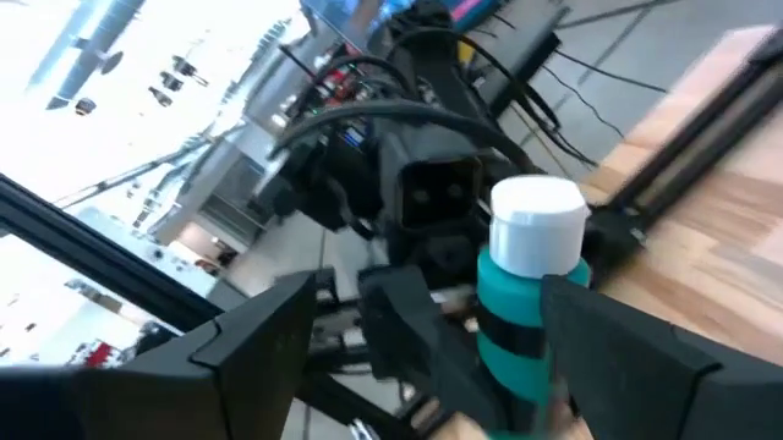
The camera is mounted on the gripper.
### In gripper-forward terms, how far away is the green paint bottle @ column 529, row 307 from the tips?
The green paint bottle @ column 529, row 307 is 0.007 meters ahead.

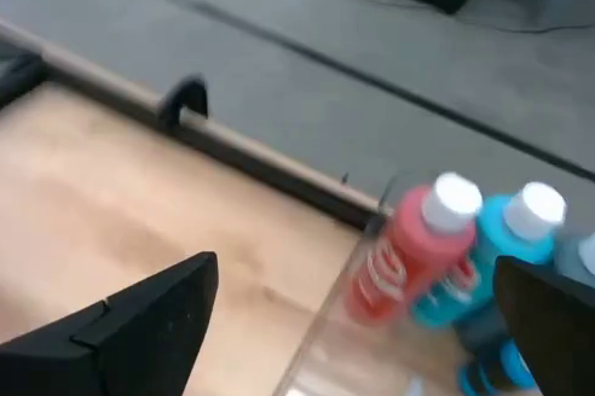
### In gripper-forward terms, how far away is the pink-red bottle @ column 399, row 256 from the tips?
The pink-red bottle @ column 399, row 256 is 0.126 meters ahead.

